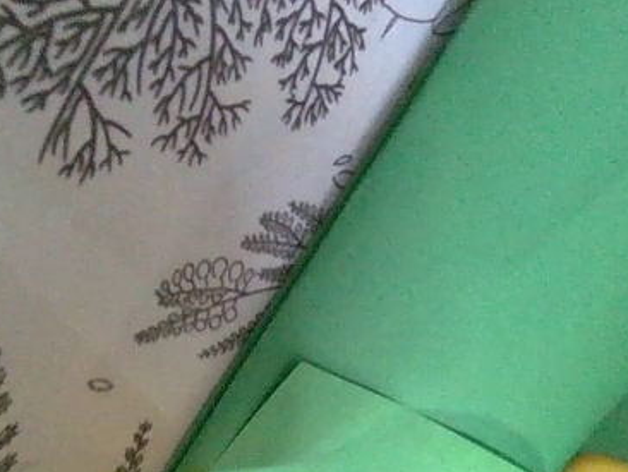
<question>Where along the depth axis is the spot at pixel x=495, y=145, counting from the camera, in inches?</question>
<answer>Approximately 3.9 in.</answer>
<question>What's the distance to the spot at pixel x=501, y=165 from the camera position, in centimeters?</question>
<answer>The spot at pixel x=501, y=165 sits about 10.0 cm away.</answer>
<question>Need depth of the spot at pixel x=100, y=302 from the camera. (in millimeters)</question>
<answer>Roughly 69 mm from the viewpoint.</answer>
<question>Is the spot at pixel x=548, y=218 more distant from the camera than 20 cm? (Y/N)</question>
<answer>N.</answer>
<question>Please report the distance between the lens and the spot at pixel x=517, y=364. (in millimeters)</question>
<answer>122 mm, roughly.</answer>
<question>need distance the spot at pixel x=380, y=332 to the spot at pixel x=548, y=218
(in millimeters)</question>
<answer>Close to 36 mm.</answer>
